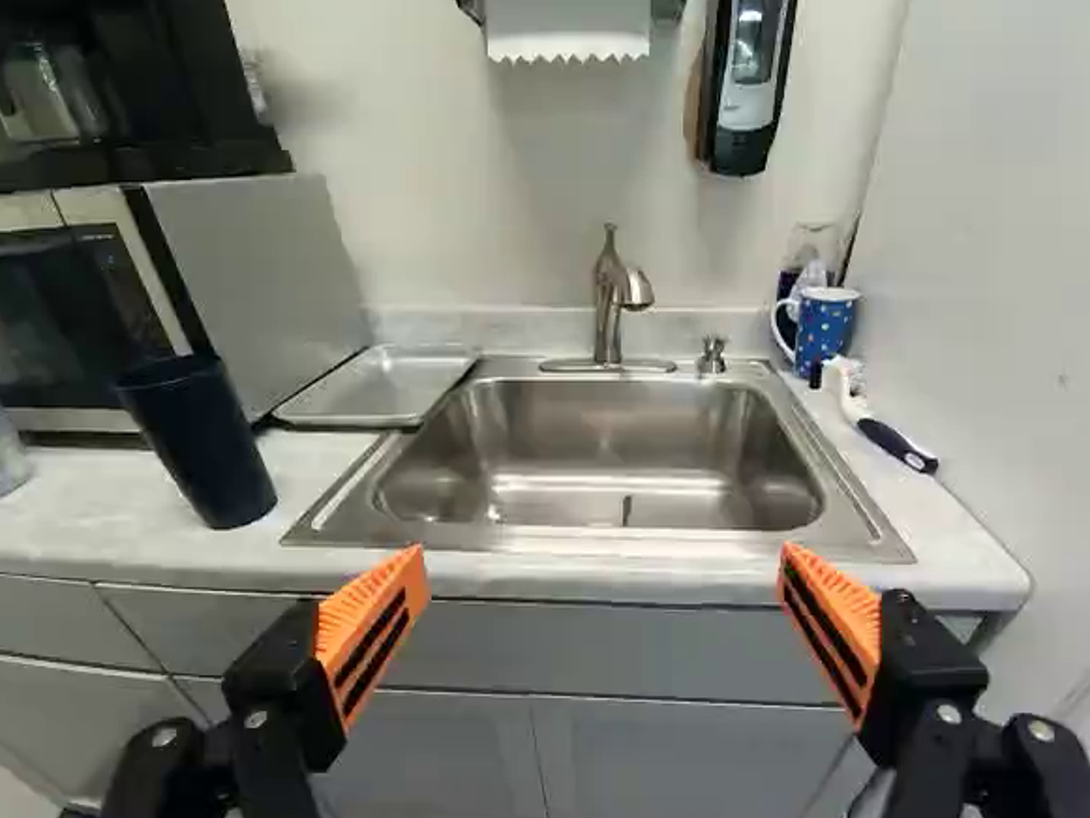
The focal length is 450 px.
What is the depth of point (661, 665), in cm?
44.6
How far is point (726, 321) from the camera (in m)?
0.820
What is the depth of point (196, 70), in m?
0.492
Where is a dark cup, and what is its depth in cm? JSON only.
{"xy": [179, 398], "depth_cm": 37.4}
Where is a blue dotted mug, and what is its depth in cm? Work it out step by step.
Position in the image: (826, 308)
Opposite edges: (799, 297), (841, 350)
Size in the image = sqrt((841 - 799)**2 + (350 - 297)**2) = 68 px
True size ~ 10.5 cm
Depth = focal length * true size / size in the image = 450 * 10.5 / 68 = 69.5 cm
